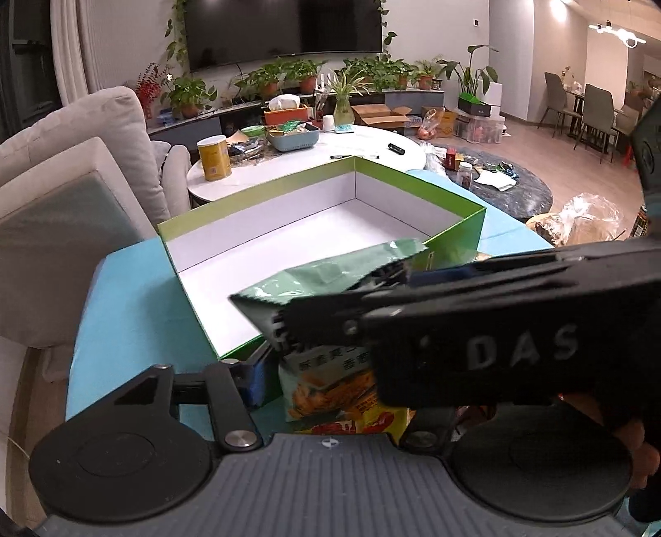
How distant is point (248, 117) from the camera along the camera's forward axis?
202.5 centimetres

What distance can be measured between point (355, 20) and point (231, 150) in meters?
2.051

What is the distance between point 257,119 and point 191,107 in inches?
20.14

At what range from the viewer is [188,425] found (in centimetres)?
19.5

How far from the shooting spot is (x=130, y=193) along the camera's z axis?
407mm

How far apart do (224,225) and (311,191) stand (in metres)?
0.121

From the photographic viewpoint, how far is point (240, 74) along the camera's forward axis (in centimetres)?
192.8

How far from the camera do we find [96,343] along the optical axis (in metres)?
0.250

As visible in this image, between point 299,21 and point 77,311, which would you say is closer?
point 77,311

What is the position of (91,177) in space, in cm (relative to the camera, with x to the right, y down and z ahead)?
(-29.3, -12.2, 28.0)

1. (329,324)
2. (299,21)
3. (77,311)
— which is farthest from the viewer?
(299,21)

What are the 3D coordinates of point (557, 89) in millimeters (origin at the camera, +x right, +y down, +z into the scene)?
(2997, -2490, 2676)

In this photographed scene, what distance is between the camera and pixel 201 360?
9.46 inches

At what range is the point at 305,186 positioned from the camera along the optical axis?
381 mm

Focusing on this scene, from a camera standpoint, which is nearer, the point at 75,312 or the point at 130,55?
the point at 75,312

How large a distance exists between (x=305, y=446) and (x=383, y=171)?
1.202ft

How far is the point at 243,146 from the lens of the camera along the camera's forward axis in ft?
3.099

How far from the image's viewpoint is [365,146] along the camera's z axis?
943mm

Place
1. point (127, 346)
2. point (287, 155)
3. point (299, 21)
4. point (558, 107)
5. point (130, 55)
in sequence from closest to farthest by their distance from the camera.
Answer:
point (127, 346) → point (287, 155) → point (130, 55) → point (299, 21) → point (558, 107)

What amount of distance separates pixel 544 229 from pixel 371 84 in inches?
89.39

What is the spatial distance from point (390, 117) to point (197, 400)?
241.3cm

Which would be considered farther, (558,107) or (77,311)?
(558,107)

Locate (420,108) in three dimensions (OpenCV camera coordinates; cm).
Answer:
(81.0, -151.7, 241.1)
